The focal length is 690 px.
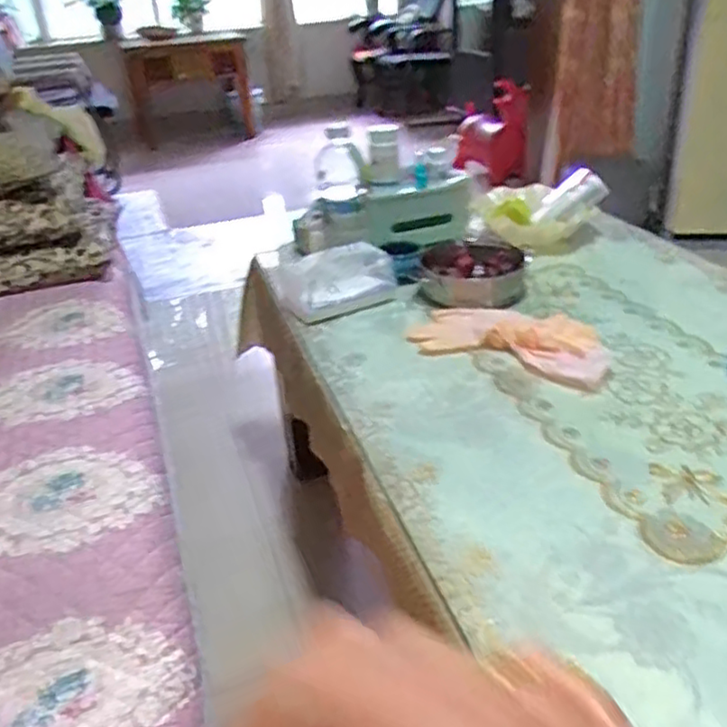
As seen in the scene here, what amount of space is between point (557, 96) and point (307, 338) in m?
2.132

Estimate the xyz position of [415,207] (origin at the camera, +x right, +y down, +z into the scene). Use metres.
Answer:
(0.094, -0.283, 1.256)

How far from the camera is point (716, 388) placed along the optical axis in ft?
2.707

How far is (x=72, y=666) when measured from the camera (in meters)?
0.671

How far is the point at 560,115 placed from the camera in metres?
2.654

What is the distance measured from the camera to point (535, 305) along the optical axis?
1082 mm

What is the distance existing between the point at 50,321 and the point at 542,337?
36.16 inches

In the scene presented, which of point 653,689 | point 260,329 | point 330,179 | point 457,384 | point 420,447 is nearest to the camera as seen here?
point 653,689

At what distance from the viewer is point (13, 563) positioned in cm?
74.9

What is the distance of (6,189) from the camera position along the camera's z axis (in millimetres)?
1435

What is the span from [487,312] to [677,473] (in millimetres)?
377

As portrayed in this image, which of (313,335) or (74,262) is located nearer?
(313,335)

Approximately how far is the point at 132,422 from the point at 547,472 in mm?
588

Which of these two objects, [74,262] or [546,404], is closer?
[546,404]

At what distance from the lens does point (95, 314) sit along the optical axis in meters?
1.301

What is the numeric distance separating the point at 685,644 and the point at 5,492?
75.2cm

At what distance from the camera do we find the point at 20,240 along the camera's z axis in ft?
4.618

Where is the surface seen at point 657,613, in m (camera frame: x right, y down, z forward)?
(0.232, 0.198, 0.549)

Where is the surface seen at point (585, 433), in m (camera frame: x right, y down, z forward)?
(0.245, 0.077, 0.765)

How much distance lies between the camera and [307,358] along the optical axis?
0.982m

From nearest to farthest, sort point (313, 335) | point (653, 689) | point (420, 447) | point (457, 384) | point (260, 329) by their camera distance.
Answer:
point (653, 689) < point (420, 447) < point (457, 384) < point (313, 335) < point (260, 329)

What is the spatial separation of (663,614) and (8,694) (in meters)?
0.585
